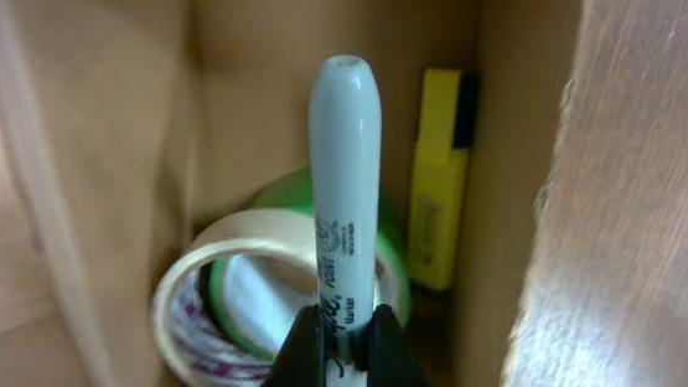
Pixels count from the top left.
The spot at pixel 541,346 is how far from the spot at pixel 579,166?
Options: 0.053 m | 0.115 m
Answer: 0.115 m
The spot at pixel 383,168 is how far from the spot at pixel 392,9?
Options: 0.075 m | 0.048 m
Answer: 0.075 m
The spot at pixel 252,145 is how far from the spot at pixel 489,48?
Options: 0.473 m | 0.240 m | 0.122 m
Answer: 0.122 m
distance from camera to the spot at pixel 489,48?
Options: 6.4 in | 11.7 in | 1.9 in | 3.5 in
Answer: 6.4 in
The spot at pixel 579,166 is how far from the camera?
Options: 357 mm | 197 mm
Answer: 197 mm
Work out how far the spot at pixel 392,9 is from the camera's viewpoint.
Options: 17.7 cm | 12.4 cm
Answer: 17.7 cm
